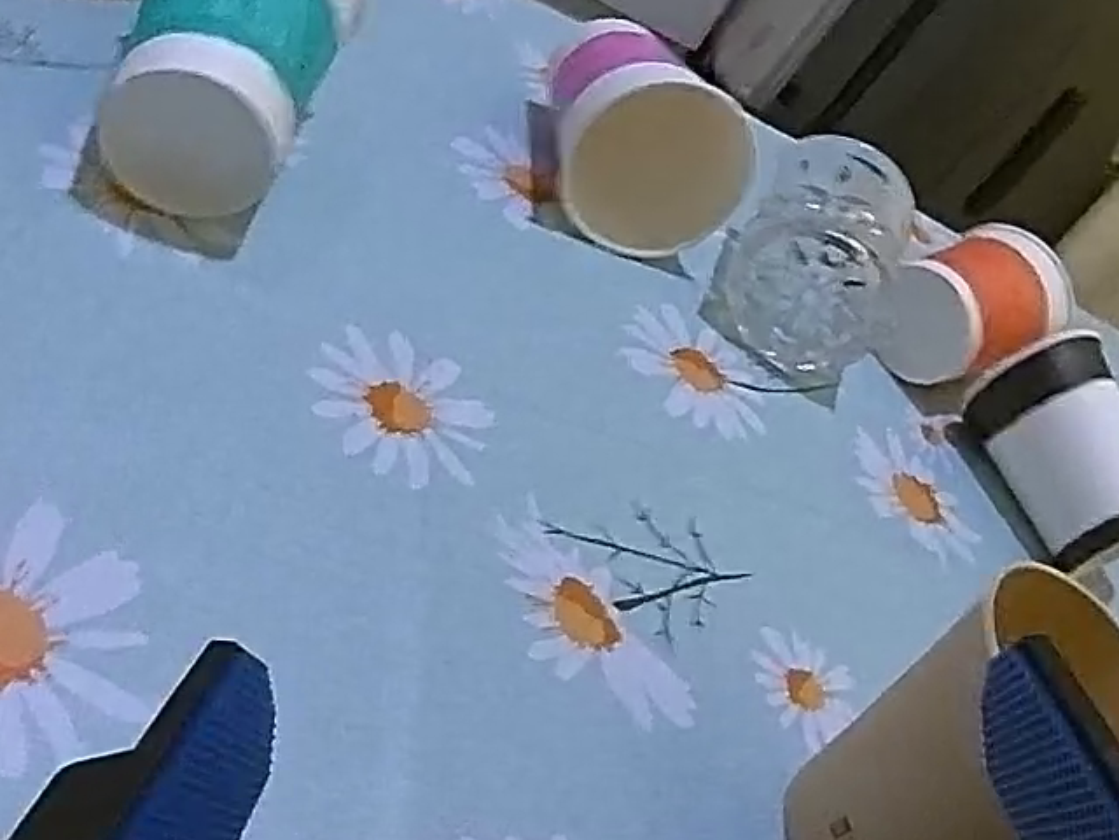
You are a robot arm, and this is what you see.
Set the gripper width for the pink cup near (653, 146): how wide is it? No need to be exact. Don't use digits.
nine centimetres

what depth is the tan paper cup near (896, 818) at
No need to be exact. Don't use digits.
twenty-four centimetres

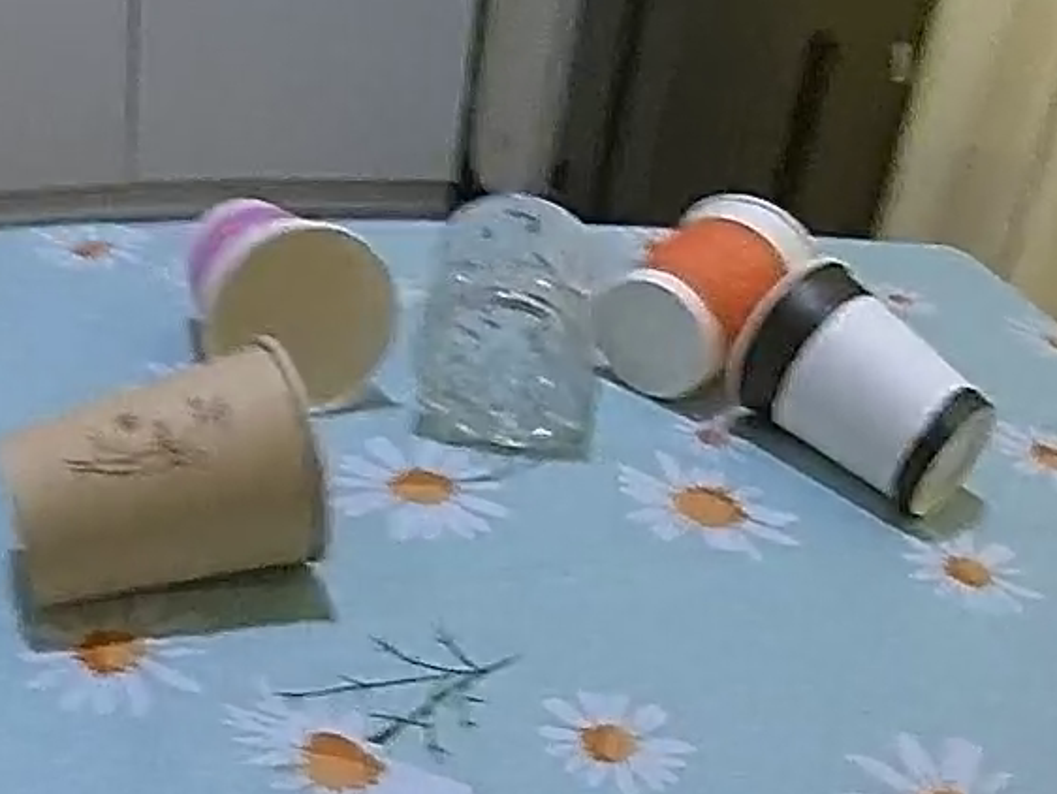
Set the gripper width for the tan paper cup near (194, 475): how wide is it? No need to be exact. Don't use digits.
six centimetres

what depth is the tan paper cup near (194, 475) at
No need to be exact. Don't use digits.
thirty-two centimetres

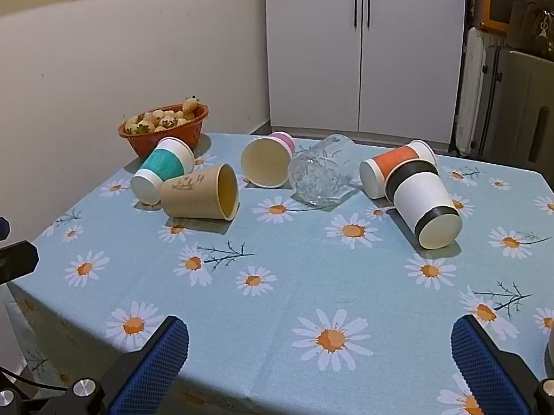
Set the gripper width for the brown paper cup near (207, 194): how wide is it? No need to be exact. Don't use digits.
six centimetres

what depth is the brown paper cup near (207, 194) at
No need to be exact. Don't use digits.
thirty-seven centimetres

